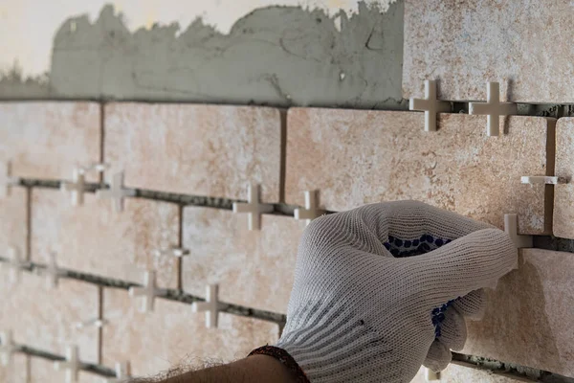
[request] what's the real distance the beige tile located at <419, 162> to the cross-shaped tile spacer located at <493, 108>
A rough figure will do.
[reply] Roughly 8 cm.
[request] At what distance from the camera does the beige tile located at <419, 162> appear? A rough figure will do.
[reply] Roughly 91 cm.
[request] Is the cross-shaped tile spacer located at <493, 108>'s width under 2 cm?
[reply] No.
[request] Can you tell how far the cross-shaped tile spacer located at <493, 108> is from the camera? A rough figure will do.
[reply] Roughly 86 cm.
